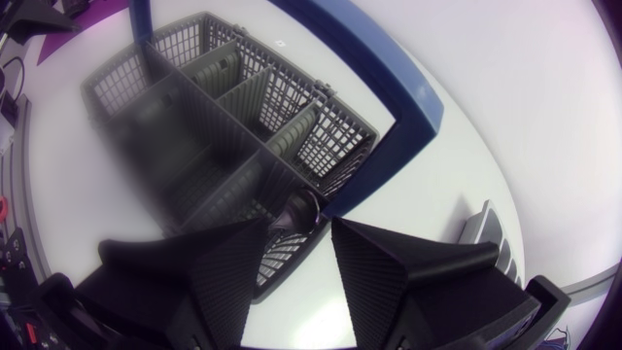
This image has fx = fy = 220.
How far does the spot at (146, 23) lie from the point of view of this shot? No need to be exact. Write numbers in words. twelve centimetres
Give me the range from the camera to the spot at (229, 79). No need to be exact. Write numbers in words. twenty centimetres
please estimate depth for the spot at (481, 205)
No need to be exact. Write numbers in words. thirty-six centimetres
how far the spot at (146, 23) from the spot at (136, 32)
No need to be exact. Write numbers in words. one centimetre
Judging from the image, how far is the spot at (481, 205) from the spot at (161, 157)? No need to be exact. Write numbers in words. fifty-seven centimetres
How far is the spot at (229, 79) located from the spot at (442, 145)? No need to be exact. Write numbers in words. forty centimetres
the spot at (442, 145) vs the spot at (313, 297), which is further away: the spot at (442, 145)
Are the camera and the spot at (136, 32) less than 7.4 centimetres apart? no
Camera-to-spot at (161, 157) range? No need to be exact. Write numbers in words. nineteen centimetres
